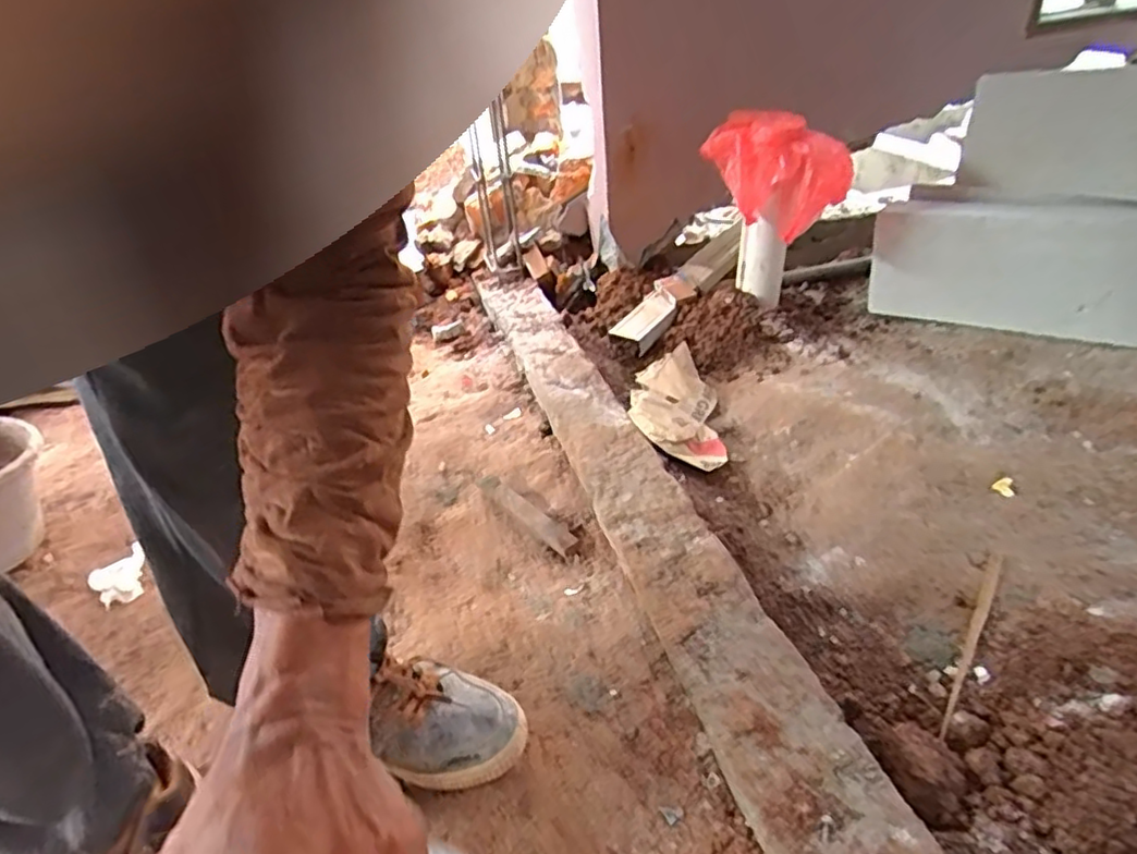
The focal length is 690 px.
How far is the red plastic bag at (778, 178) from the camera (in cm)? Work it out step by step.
Edge pixels: (732, 112), (819, 217)
Real size ≈ 23.8 cm
Apparent size = √((819 - 732)² + (217 - 112)²) = 136 px
Distance = focal length · real size / apparent size = 690 · 23.8 / 136 = 120.8 cm
